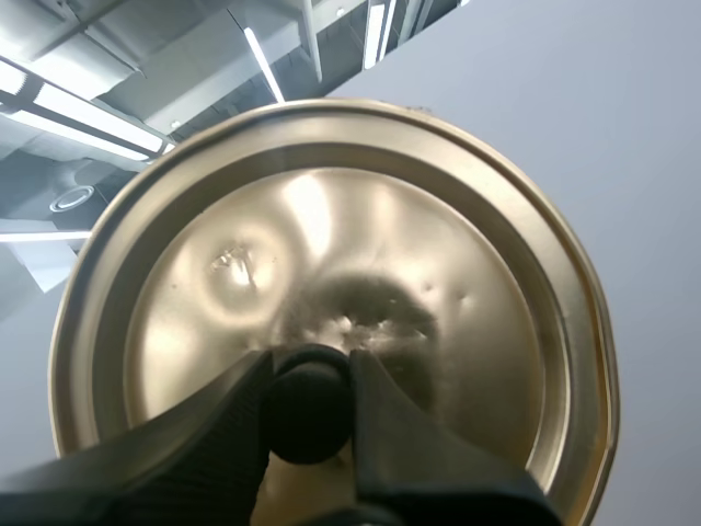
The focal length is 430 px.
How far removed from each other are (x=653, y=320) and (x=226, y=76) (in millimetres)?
3268

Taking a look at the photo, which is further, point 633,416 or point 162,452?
point 633,416

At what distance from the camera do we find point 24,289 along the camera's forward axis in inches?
102.34

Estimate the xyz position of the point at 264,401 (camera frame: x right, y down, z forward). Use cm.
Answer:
(-2.5, 3.8, 11.5)

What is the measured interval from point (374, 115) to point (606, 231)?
13.52 inches

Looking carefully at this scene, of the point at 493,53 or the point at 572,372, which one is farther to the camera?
the point at 493,53

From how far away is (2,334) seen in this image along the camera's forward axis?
1.303ft

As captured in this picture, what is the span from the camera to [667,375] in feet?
1.316

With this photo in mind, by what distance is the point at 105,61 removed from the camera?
2.018 metres

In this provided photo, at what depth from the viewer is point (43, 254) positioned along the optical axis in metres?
2.897

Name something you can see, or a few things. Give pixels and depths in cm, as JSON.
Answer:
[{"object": "gold lid", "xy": [362, 263], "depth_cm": 14.4}]

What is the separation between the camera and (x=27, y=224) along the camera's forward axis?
311.8 centimetres

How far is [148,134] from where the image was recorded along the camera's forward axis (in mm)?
2732

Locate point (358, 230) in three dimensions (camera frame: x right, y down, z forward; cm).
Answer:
(0.0, -1.0, 14.6)

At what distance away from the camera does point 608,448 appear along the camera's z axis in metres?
0.129

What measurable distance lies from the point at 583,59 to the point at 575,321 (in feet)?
1.270

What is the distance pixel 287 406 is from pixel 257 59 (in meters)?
3.424

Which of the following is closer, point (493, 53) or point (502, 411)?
point (502, 411)
